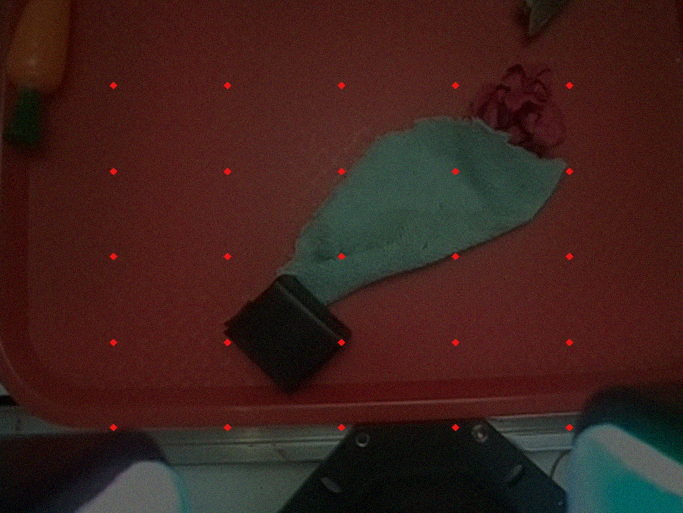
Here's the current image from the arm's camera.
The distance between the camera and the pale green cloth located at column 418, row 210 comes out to 11 inches.
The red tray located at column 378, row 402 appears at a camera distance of 11 inches.
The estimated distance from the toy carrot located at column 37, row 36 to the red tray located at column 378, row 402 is 11 inches.
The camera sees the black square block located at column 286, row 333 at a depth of 11 inches.
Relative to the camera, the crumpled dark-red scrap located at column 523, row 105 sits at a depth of 10 inches.
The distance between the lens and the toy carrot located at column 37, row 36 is 12 inches.
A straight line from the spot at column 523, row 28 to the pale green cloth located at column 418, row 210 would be 5 inches long.
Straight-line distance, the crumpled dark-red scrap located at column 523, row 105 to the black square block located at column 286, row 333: 7 inches.
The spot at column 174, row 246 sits 12 inches from the camera.
